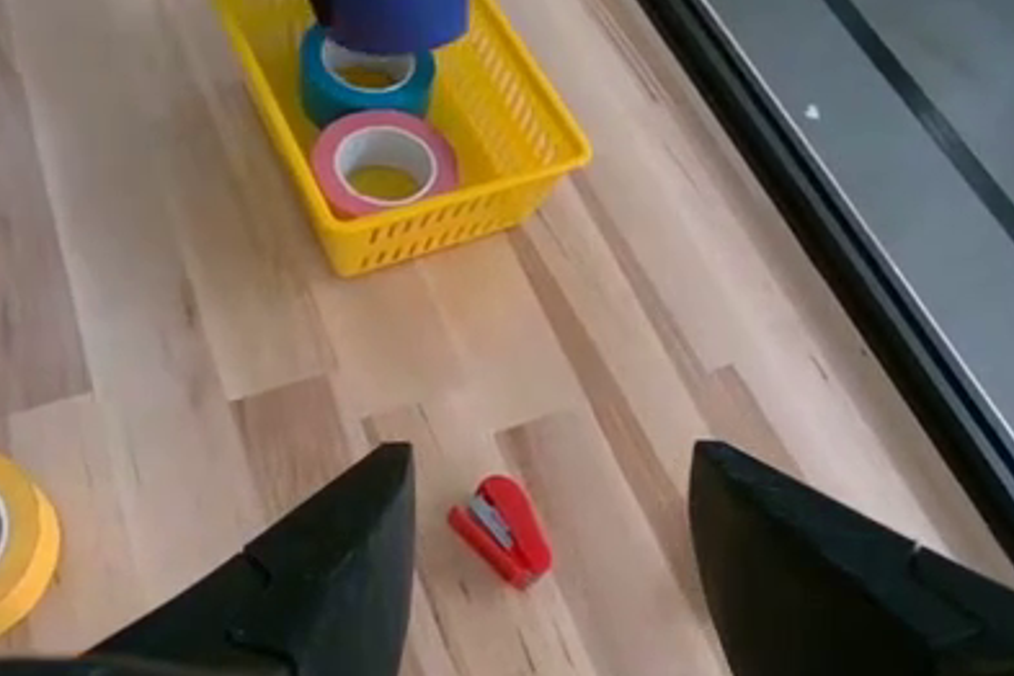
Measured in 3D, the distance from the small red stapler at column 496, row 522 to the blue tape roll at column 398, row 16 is 19.7 centimetres.
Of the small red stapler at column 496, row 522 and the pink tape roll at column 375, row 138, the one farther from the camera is the pink tape roll.
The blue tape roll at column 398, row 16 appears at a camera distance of 32.8 centimetres.
